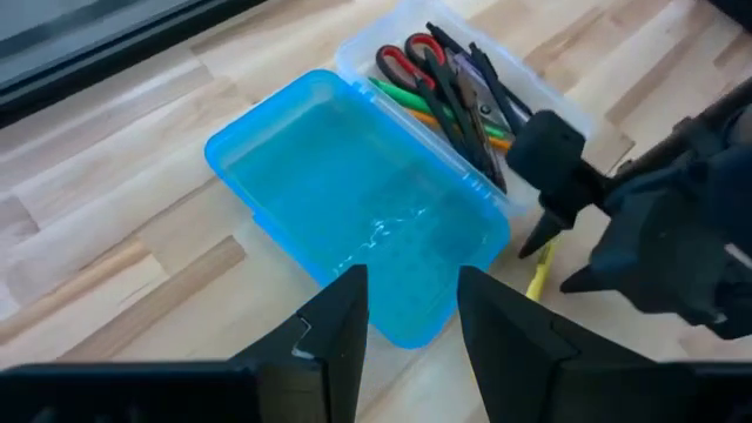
- To get the red-handled scissors located at column 404, row 58 straight ahead of the gripper, up or down in its camera view?
[1] down
[2] up
- 2
- How far must you still advance to be level with the red-handled scissors located at column 404, row 58?
[1] 328 mm
[2] 712 mm
[3] 1548 mm
[4] 151 mm
- 1
